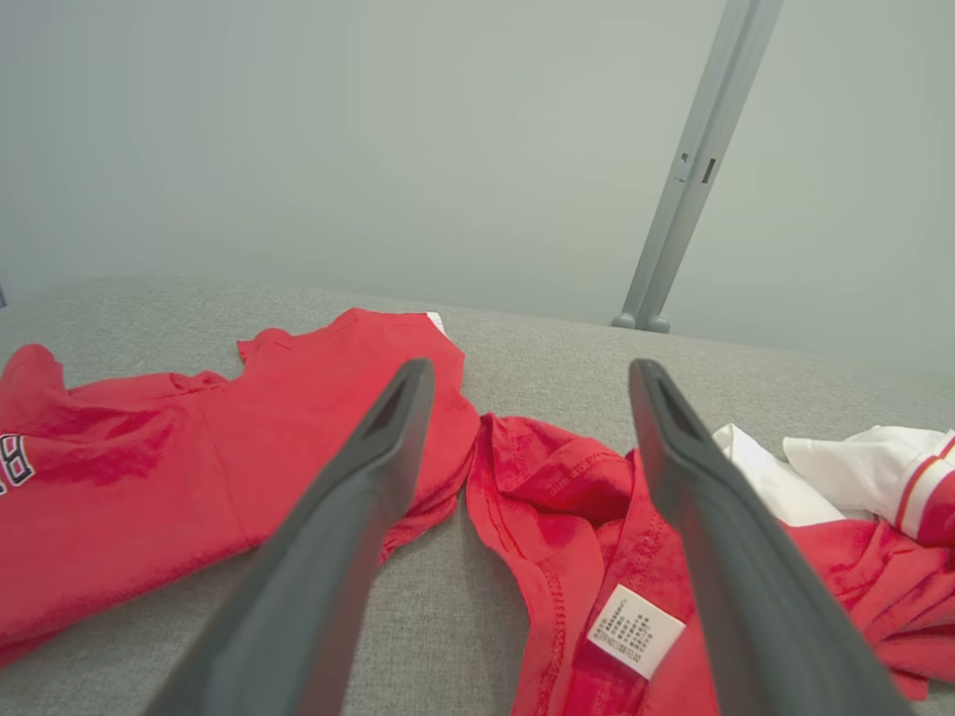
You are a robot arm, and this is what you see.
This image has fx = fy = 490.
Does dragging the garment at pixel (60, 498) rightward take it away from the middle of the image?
No
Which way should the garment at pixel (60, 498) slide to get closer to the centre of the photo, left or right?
Right
